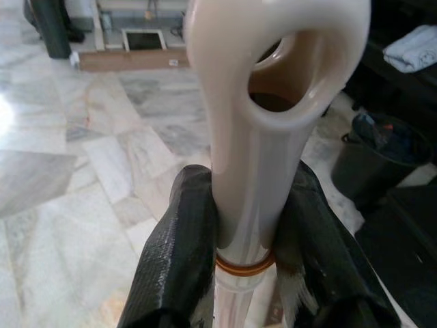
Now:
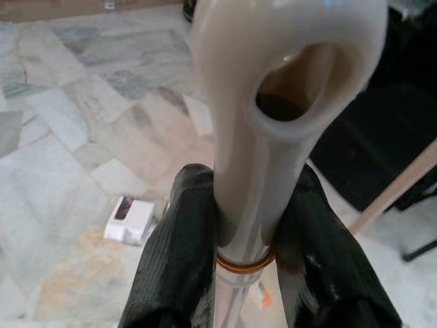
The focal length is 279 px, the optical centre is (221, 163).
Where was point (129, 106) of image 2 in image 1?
[175, 163]
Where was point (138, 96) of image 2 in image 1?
[186, 153]
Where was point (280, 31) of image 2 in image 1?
moved
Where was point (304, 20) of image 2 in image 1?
moved
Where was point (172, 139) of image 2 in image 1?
hidden
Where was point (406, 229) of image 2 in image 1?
out of view
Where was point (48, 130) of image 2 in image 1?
[96, 178]
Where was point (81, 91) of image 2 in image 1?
[133, 142]
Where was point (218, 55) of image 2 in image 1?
moved
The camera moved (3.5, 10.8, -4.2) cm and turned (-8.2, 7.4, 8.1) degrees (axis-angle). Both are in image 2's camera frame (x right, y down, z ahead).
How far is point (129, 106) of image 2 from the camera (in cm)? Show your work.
Match in image 1: (175, 163)
Lens distortion: small
Corrected for the turn = (175, 163) rotated by (8.2, -7.4, -8.1) degrees = (134, 132)
Shift in y = 132 - 106 = 26 px
Pixels from centre = 132 - 163 = -31 px
Depth = (focal length * move down - pixels from centre * move ahead) / shift = (279 * 10.8 - (-31) * (-4.2)) / 26 = (3013.2 - 130.2) / 26 = 2883 / 26 = 110.9 cm
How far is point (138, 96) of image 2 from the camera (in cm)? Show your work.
Match in image 1: (186, 153)
Lens distortion: small
Corrected for the turn = (186, 153) rotated by (8.2, -7.4, -8.1) degrees = (144, 120)
Shift in y = 120 - 96 = 24 px
Pixels from centre = 120 - 163 = -43 px
Depth = (focal length * move down - pixels from centre * move ahead) / shift = (279 * 10.8 - (-43) * (-4.2)) / 24 = (3013.2 - 180.6) / 24 = 2832.6 / 24 = 118.0 cm
